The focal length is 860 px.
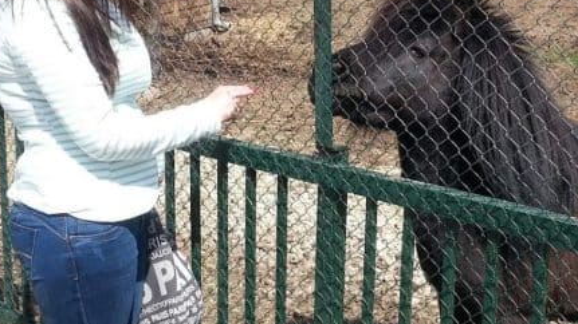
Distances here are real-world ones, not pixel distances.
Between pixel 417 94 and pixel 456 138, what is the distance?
0.21m

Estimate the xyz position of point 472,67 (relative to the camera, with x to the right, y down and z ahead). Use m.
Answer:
(0.57, -0.29, 2.65)

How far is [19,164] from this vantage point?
7.39 ft

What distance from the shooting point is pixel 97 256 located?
218cm

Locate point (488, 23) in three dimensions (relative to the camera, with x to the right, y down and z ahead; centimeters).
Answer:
(63, -44, 269)

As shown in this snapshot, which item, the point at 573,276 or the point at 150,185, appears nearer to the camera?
the point at 150,185

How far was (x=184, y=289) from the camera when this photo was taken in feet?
8.39

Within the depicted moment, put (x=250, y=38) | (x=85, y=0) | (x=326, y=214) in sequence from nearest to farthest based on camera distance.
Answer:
(x=85, y=0) < (x=326, y=214) < (x=250, y=38)

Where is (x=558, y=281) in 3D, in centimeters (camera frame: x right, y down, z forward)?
(93, 41, 296)

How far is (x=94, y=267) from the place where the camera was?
219 cm

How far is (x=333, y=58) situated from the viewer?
263cm

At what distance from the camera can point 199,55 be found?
6.90 metres

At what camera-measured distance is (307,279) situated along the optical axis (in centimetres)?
470

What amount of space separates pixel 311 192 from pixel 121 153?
4.18 metres

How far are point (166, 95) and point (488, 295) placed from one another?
305cm

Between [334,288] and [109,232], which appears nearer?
[109,232]

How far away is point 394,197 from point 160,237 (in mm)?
697

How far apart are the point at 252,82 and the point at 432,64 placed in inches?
143

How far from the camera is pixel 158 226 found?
8.31 ft

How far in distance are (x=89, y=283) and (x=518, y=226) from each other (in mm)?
1082

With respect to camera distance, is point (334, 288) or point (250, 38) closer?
point (334, 288)

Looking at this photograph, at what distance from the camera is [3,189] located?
3777 millimetres

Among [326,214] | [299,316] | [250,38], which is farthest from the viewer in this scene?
[250,38]
